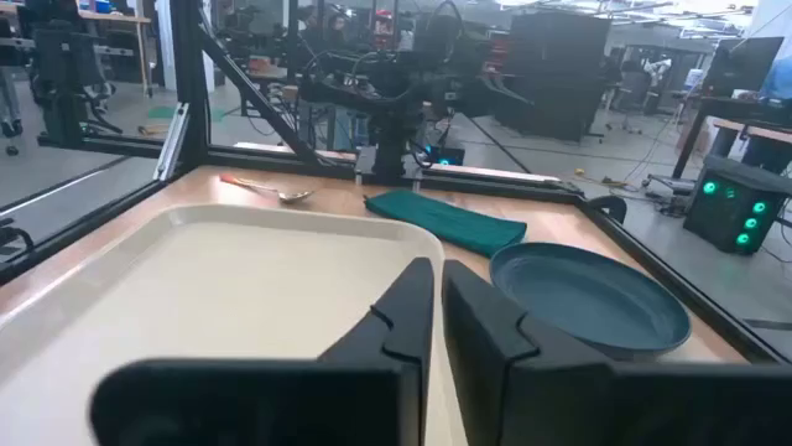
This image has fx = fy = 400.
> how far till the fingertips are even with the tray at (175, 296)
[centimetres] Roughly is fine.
24
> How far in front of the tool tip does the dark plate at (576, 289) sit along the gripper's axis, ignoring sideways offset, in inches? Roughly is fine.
13
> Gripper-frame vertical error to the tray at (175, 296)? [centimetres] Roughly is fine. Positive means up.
-14
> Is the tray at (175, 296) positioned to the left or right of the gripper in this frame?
left
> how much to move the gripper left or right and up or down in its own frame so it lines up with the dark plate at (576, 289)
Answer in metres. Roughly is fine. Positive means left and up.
-0.20, -0.19
